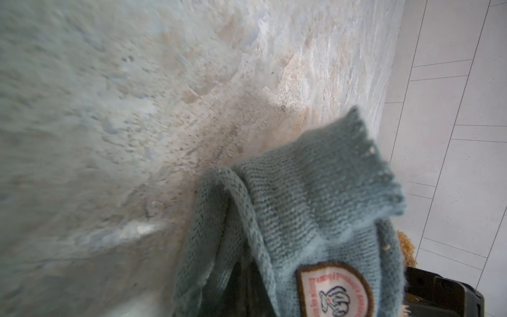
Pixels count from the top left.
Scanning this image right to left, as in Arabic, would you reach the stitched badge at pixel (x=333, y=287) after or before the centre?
before
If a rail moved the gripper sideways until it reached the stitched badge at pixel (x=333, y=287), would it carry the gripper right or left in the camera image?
right
